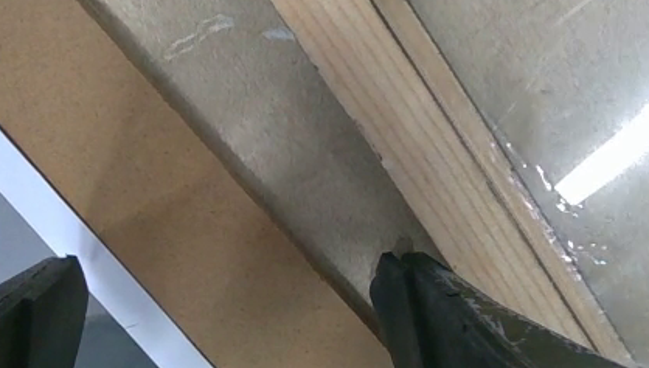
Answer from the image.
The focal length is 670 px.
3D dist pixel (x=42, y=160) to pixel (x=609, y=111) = 12 cm
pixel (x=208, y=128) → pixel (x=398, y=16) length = 5 cm
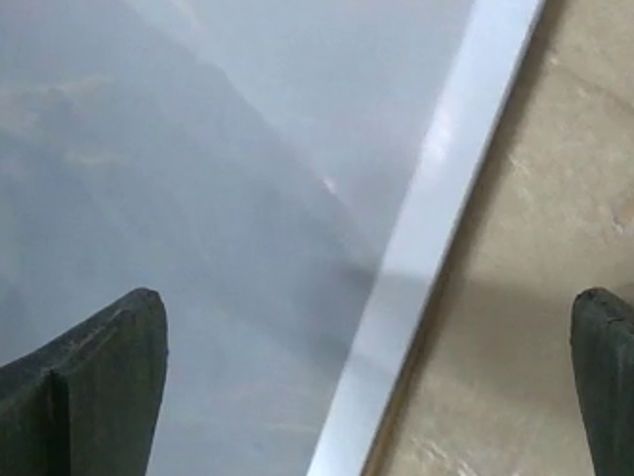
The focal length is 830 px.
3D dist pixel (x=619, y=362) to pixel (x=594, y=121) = 5 cm
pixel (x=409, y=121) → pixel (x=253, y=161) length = 4 cm
